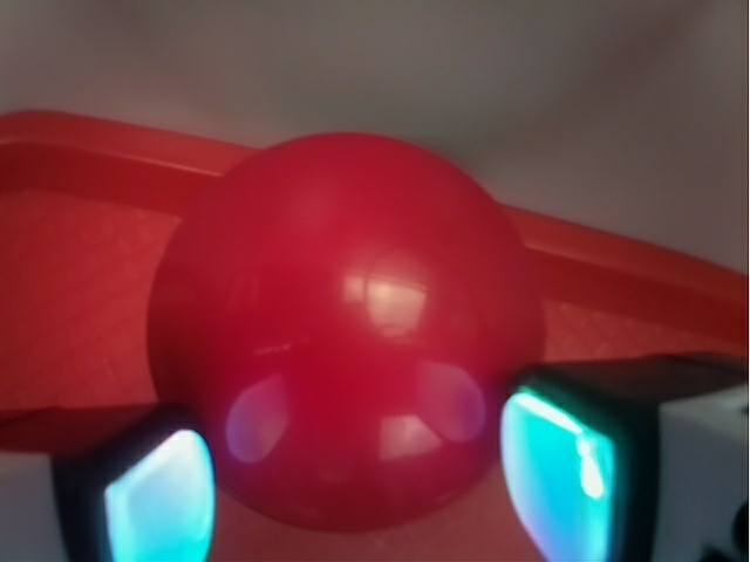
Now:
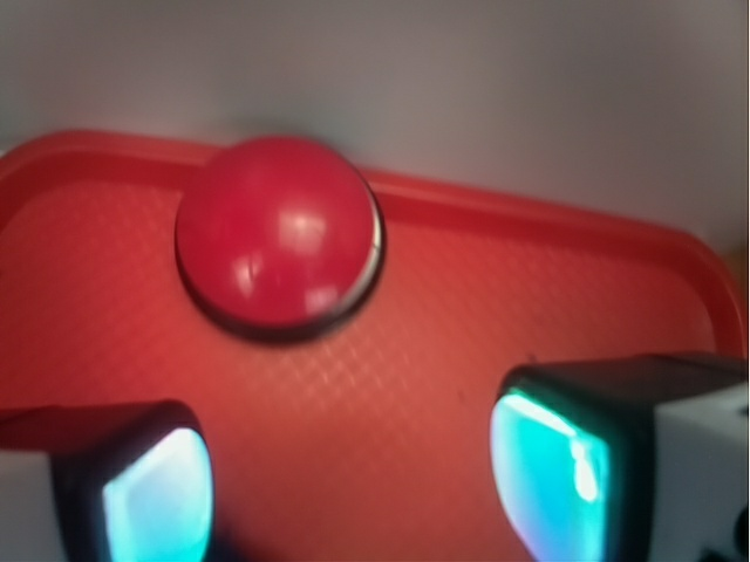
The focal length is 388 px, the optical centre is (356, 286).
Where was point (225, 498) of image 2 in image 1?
out of view
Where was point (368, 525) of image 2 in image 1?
out of view
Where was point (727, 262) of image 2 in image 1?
out of view
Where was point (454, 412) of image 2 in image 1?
out of view
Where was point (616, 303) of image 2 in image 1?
out of view
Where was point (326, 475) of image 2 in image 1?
out of view
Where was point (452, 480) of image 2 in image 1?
out of view
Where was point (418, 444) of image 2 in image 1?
out of view
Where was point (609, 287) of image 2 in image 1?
out of view
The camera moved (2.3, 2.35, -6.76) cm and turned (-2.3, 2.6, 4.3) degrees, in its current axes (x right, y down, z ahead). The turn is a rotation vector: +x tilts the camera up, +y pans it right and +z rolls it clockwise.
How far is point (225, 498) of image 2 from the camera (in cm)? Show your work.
Match in image 1: out of view, so can't triangulate
Estimated depth ≈ 14.2 cm
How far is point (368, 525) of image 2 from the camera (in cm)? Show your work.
Match in image 1: out of view, so can't triangulate
Estimated depth ≈ 14.8 cm
